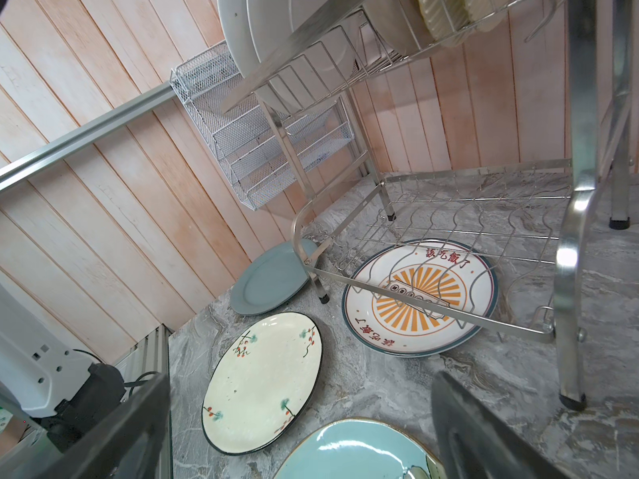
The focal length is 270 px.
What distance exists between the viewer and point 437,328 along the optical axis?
342 mm

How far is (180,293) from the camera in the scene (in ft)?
2.36

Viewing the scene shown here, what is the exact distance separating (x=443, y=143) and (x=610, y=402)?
53.8 cm

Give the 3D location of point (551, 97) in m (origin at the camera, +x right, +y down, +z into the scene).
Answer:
(0.372, -0.214, 0.455)

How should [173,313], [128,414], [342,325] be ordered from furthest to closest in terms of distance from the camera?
[173,313], [342,325], [128,414]

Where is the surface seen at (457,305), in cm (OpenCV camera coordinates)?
(17.6, 7.9, 36.0)

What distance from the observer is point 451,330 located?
0.33 m

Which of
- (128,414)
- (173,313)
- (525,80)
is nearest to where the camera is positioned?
(128,414)

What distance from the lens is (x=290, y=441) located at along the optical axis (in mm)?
317

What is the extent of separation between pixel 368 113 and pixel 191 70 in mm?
477

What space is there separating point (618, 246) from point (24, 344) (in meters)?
0.67

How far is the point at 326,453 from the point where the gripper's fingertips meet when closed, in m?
0.24

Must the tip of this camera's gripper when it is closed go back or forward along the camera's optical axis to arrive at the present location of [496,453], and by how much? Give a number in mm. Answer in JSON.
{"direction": "back", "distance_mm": 24}

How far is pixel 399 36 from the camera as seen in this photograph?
0.730 feet

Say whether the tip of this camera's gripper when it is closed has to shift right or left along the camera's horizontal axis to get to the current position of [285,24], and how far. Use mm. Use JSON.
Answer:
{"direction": "left", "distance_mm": 32}

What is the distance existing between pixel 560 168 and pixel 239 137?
2.066 feet

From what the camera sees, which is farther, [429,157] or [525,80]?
[429,157]

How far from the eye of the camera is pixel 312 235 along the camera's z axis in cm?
70.2

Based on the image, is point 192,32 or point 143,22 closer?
point 143,22

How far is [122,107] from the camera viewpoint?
0.55 m

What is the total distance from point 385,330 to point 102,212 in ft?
2.16

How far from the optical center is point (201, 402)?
0.42 metres

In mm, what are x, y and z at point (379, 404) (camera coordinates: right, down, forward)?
(66, 173, 308)

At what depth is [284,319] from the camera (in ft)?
1.53

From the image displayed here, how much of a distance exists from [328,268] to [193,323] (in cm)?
35.2

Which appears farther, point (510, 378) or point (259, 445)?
point (259, 445)

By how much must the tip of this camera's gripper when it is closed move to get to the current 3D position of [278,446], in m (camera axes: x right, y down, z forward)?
(-0.044, 0.181, 0.225)
